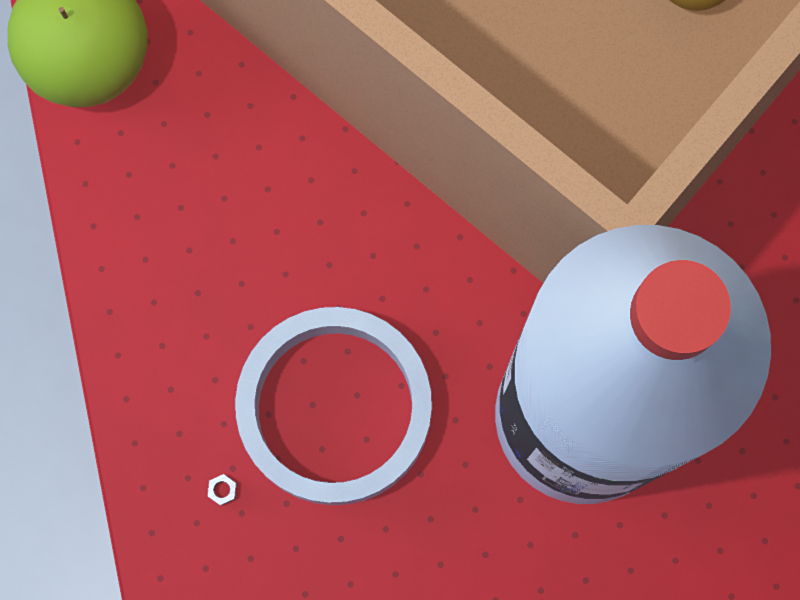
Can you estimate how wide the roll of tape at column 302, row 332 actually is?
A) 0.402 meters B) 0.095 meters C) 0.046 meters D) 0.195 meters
B) 0.095 meters
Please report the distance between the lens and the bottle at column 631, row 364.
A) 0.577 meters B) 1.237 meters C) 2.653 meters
A) 0.577 meters
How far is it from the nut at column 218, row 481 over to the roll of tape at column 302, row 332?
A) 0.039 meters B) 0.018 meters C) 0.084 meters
C) 0.084 meters
